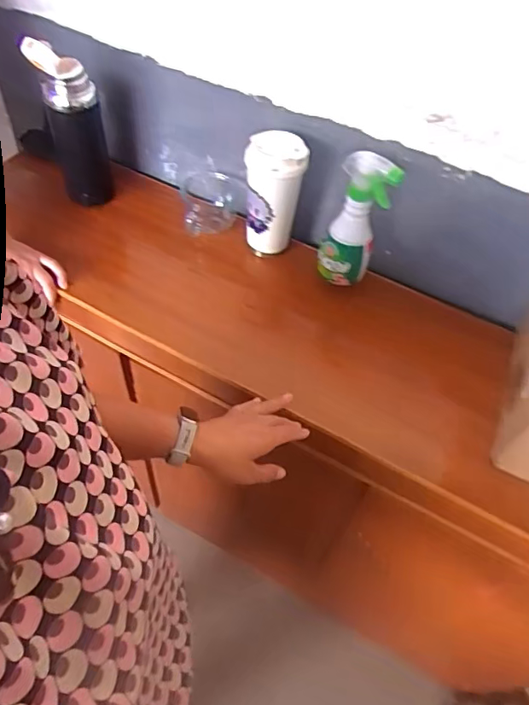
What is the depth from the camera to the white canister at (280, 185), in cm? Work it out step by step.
Edges: (276, 130), (276, 254)
Actual size parallel to the image plane ≈ 19.4 cm
Apparent size = 254 - 130 = 124 px
Focal length ≈ 510 px
Depth = focal length · actual size / apparent size = 510 · 19.4 / 124 = 79.8 cm
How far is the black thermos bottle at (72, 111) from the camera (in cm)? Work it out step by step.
Edges: (44, 41), (100, 205)
Actual size parallel to the image plane ≈ 27.6 cm
Apparent size = √((100 - 44)² + (205 - 41)²) = 173 px
Depth = focal length · actual size / apparent size = 510 · 27.6 / 173 = 81.4 cm
